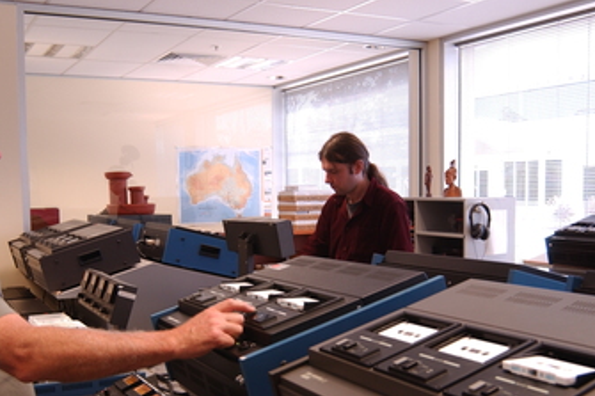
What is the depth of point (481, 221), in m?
5.129
